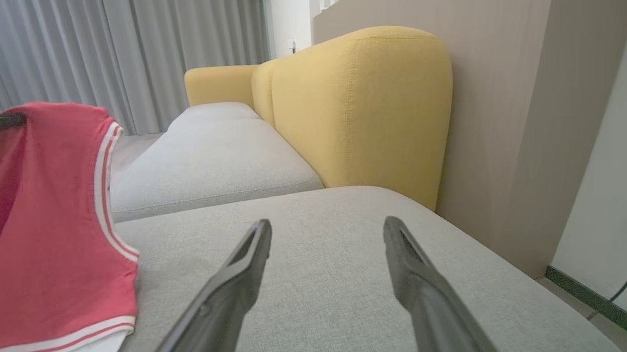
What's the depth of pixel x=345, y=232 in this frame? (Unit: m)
0.378 metres
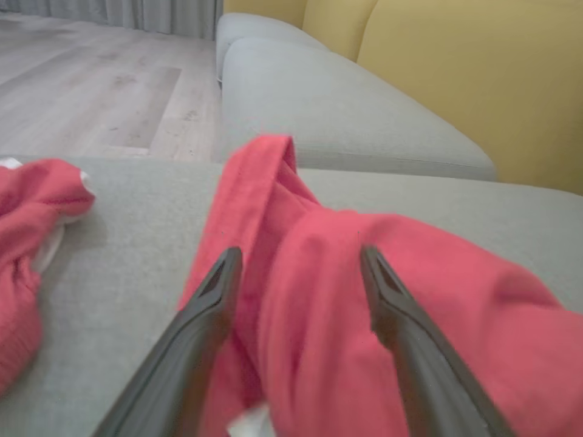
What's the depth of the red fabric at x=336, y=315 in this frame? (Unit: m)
0.111 metres
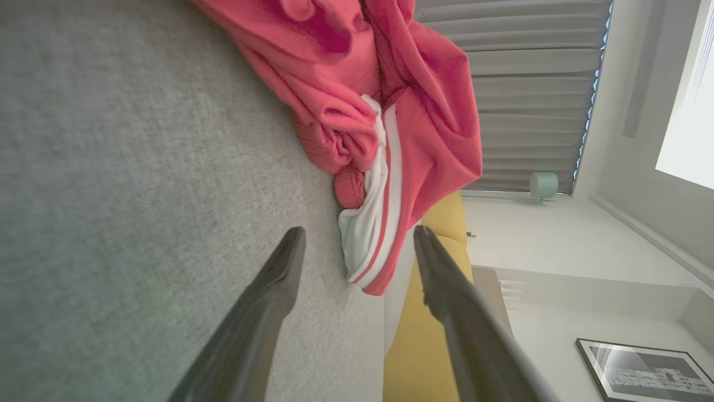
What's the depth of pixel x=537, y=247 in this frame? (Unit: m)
2.178 metres
